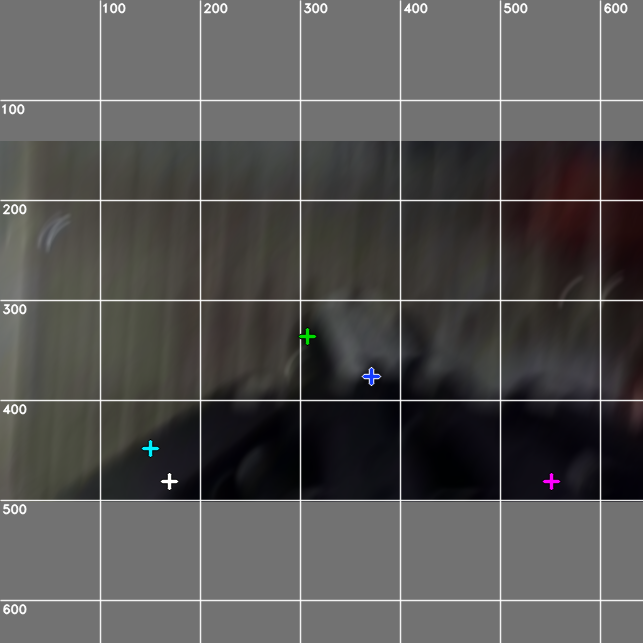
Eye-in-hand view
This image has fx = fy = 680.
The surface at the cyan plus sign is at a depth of 10.4 cm.
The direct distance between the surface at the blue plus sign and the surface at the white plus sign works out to 5.0 cm.
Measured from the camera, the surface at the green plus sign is 16.1 cm away.
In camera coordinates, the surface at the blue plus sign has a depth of 13.3 cm.
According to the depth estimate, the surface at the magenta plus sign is 10.1 cm from the camera.
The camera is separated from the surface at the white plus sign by 9.6 cm.
